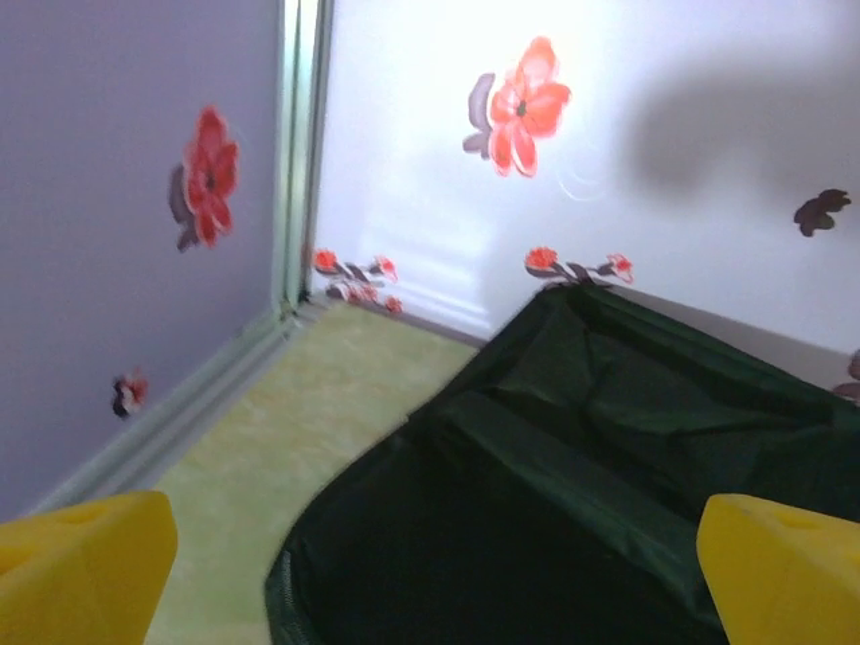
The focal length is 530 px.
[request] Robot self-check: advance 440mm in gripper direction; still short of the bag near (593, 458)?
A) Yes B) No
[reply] B
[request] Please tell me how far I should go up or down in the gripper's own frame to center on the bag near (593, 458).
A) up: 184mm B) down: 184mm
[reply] B
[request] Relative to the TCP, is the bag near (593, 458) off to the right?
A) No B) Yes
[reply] B
